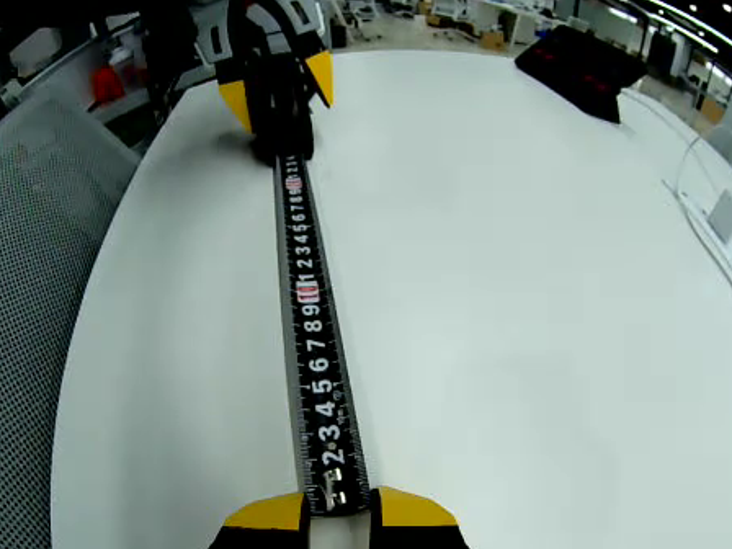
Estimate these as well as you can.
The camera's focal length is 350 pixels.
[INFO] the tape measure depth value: 12 centimeters.
